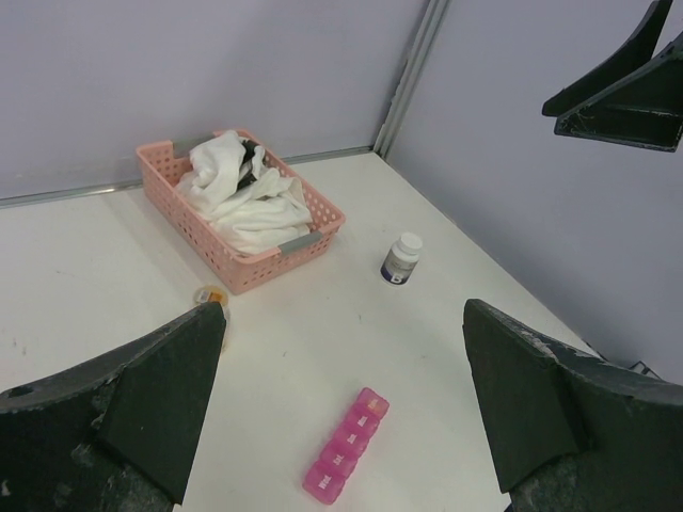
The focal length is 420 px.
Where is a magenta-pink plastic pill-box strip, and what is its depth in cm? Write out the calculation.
Location: (326, 479)
Opposite edges: (332, 436), (360, 454)
Span in pixels = √((360 − 332)² + (454 − 436)²) = 33 px
True span ≈ 3.7 cm
Depth = focal length × true span ÷ span in pixels = 420 × 3.7 ÷ 33 = 47.1 cm
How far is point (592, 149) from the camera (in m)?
0.719
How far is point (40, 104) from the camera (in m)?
0.557
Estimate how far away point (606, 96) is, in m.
0.295
